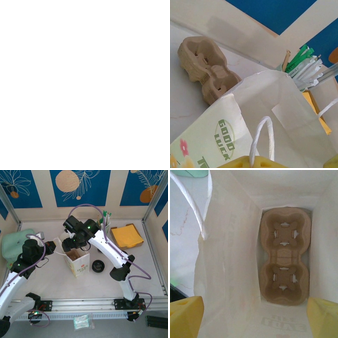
Query: Estimate the distance from the fingertips to the paper bag at [210, 145]. (Unit: centimeters)
Result: 8.1 cm
